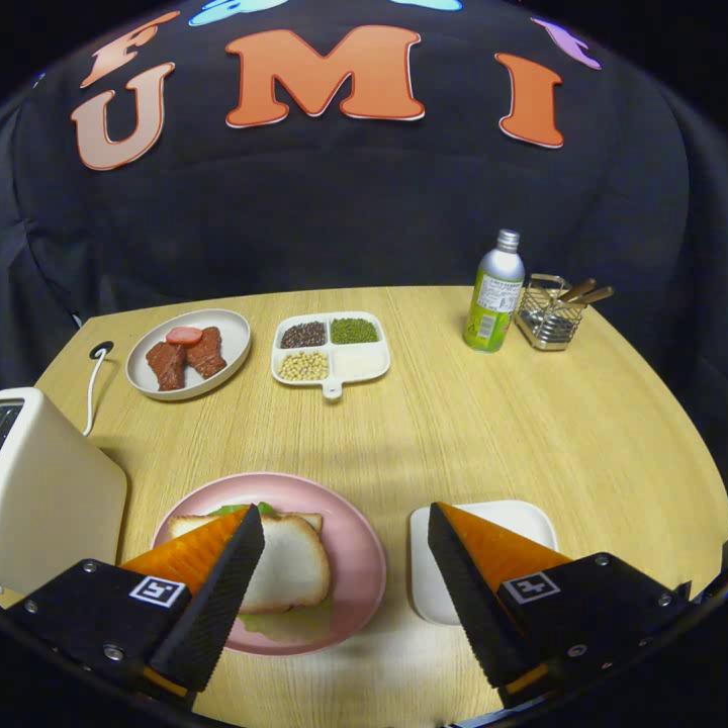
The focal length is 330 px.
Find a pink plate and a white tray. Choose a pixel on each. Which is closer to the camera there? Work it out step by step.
Pink plate: pixel (299, 496), depth: about 28.5 cm
White tray: pixel (358, 360), depth: about 45.2 cm
Depths: 28.5 < 45.2
Answer: pink plate
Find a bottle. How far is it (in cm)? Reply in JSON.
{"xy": [502, 274], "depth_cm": 38.0}
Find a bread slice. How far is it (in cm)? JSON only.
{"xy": [290, 579], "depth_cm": 18.5}
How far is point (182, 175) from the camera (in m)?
0.513
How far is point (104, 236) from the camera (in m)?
0.617
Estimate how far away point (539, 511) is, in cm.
25.4
